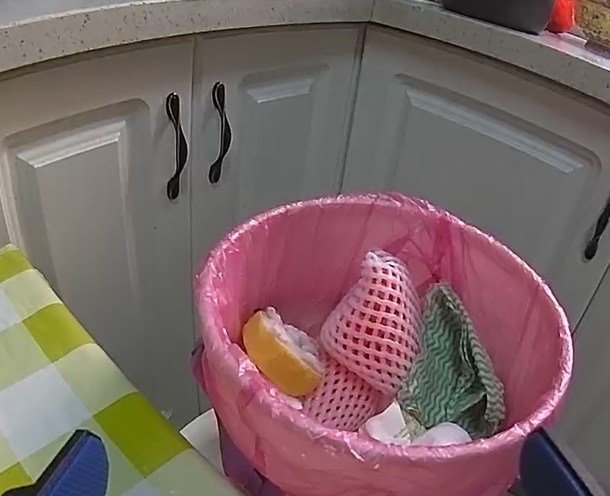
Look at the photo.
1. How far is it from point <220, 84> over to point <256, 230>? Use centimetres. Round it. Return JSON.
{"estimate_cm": 29}
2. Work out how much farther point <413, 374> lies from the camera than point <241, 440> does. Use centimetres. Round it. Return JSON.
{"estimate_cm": 10}
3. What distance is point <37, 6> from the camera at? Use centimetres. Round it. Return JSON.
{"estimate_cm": 41}
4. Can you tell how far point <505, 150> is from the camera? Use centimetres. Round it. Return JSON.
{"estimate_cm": 63}
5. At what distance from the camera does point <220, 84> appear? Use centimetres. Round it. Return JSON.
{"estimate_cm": 57}
